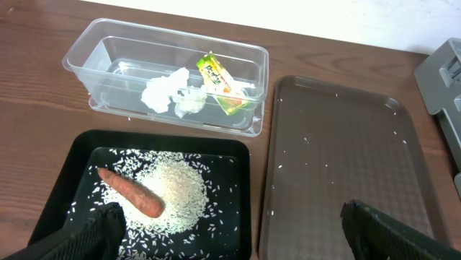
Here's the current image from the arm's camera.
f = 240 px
Question: Starting at the middle of the photo, does the path to the whole carrot head towards or away from the left border?
a. away from b. towards
Answer: b. towards

Question: If x were measured leftward from the right edge, which of the whole carrot and the image centre would have the higher x, the centre or the object?
a. the centre b. the object
Answer: b. the object

